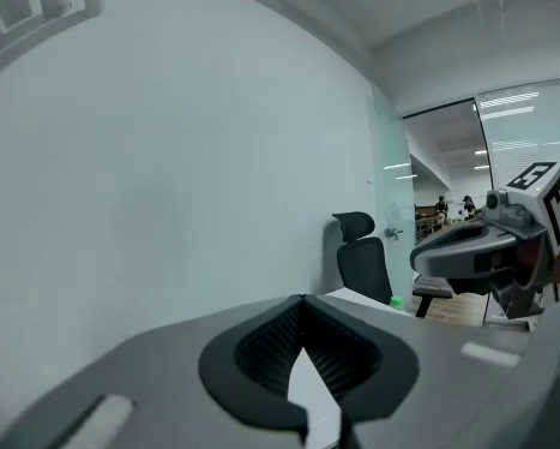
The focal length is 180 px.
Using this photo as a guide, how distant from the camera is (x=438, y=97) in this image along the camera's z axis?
130.2cm

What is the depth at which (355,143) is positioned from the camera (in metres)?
1.18

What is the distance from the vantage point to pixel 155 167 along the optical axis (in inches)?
21.24

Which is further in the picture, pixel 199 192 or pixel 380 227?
pixel 380 227

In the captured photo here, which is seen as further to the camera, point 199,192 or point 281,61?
point 281,61

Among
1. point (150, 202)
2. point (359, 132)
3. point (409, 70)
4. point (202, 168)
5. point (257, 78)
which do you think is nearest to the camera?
point (150, 202)

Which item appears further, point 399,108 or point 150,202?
point 399,108

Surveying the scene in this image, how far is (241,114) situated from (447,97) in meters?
2.29

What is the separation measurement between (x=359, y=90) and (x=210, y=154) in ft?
4.75

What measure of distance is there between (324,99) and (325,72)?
260 millimetres

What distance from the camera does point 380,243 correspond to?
3.557 feet

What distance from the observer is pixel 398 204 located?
4.890ft

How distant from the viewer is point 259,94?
741 millimetres

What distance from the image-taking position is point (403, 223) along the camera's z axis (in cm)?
153.3

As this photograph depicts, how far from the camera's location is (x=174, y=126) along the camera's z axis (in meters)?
0.56

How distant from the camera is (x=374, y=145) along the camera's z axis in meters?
1.35

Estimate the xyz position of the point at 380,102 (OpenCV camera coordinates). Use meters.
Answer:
(1.001, -1.242, 1.423)

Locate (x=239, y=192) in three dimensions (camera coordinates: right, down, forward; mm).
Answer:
(-164, -125, 713)

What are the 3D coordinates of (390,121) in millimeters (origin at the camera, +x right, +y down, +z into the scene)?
(1141, -1078, 1504)

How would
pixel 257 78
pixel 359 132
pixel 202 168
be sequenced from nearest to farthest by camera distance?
pixel 202 168 → pixel 257 78 → pixel 359 132

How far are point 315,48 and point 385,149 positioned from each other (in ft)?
3.45

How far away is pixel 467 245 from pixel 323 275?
2.991ft

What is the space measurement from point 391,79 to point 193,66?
244.6cm
